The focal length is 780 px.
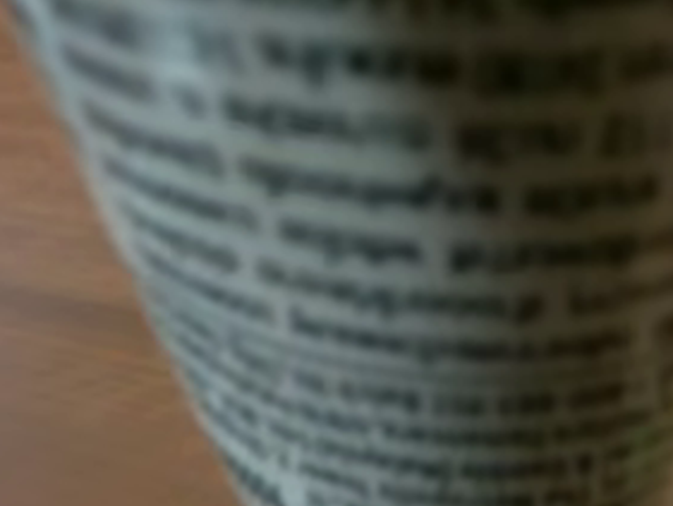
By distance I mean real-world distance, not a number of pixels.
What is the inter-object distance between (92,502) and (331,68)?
0.567 feet

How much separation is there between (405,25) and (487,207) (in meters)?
0.011

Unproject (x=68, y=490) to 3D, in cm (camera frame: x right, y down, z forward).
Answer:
(-6.1, 5.5, 19.4)

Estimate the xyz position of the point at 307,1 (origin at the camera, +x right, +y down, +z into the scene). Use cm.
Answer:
(-0.1, -1.3, 4.1)

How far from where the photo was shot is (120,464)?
0.177 meters

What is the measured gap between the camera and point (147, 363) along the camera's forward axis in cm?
15.4

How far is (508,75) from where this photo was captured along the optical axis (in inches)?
1.60

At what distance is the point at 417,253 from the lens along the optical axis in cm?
4.7

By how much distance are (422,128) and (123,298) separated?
0.371ft

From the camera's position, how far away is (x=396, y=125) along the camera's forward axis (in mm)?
43

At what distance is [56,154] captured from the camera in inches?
5.34

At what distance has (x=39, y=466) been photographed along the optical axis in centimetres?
19.3

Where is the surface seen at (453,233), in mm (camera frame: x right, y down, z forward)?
(7, -1, 46)

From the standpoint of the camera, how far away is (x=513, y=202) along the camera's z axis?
4.4 centimetres

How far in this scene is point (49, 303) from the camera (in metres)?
0.158
